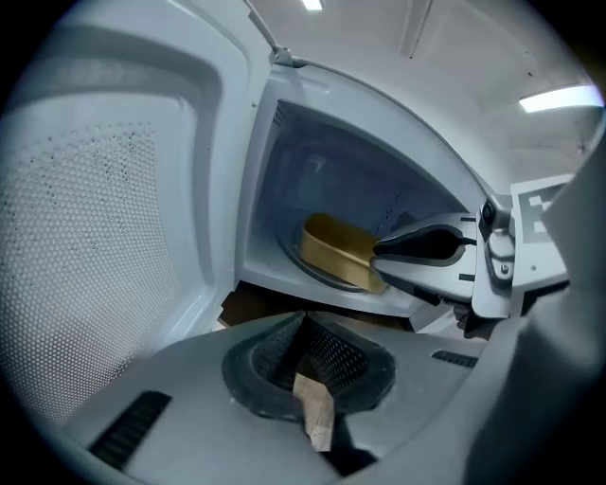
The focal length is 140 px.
**Find the depth of point (238, 225). (in millimetres) A rough figure will do. Spell it out.**
one hundred thirty-three millimetres

**am i right that point (315, 242) is further from camera than point (242, 135)
True or false?**
true

**Is the gap between the camera and point (312, 260) smaller than 300 millimetres? True or false?**
true

